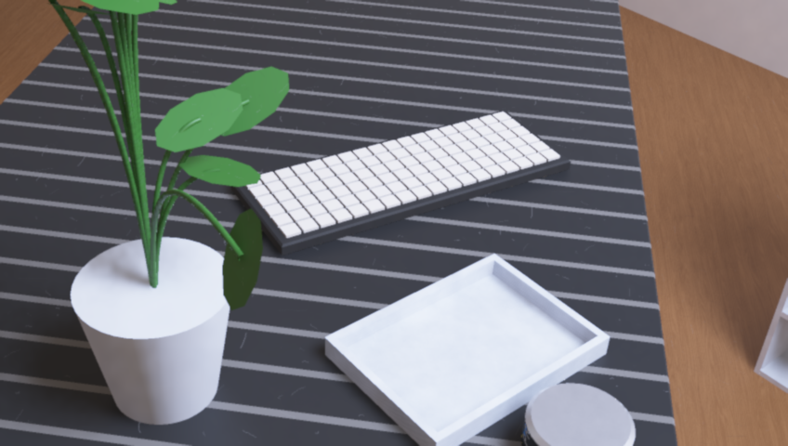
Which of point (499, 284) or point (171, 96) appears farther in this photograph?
point (171, 96)

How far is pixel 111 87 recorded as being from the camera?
122.1cm

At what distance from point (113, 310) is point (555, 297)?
396 millimetres

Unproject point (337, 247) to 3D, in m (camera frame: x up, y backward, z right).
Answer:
(-0.025, -0.977, -0.056)

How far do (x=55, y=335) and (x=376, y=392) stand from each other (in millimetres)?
290

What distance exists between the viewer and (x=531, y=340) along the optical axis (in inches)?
34.43

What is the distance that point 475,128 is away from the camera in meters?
1.150

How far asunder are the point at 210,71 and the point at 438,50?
1.024ft

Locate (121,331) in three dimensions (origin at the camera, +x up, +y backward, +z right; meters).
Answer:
(-0.078, -0.705, -0.197)

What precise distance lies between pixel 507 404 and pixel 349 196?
0.317m

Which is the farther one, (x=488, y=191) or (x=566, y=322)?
(x=488, y=191)

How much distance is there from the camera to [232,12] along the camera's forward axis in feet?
4.654

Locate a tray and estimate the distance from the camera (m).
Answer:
(465, 351), 0.859 m

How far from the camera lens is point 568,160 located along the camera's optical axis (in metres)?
1.105

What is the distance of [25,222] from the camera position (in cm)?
98.7

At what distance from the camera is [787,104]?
3165 mm

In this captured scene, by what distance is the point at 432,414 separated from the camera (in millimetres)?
797
